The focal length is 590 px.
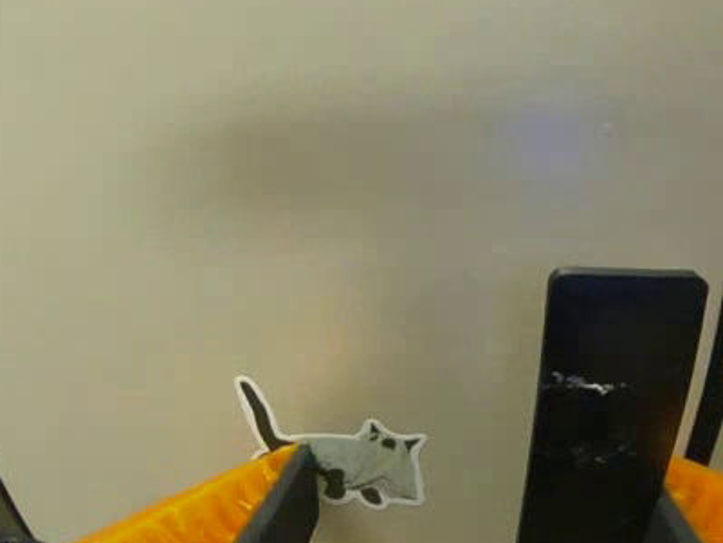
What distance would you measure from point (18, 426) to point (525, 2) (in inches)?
7.27

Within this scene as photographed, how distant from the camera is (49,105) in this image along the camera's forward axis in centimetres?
11.5

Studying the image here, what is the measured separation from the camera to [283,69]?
106mm

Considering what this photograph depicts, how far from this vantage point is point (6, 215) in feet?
0.413

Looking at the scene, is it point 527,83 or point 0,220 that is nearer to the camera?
point 527,83

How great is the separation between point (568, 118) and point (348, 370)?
7.5 centimetres

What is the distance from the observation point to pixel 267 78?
107 millimetres

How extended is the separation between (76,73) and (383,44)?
7.0 cm

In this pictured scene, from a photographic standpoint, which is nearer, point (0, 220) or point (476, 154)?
point (476, 154)

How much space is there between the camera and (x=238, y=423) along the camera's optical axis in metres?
0.134

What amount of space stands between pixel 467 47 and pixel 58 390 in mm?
140

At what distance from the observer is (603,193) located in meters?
0.105

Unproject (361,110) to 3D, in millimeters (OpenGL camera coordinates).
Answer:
(-1, 35, -107)

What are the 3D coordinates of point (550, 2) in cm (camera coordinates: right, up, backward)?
(3.5, 5.9, -9.5)

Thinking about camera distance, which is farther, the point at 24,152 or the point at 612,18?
the point at 24,152

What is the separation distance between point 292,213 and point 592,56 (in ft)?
0.227

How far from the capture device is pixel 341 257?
0.117 meters

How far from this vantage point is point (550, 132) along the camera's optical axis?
103 millimetres

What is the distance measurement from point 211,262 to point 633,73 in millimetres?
98

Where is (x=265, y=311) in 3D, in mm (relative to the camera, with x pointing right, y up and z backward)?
(-21, -10, -123)

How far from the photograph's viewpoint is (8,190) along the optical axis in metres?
0.124
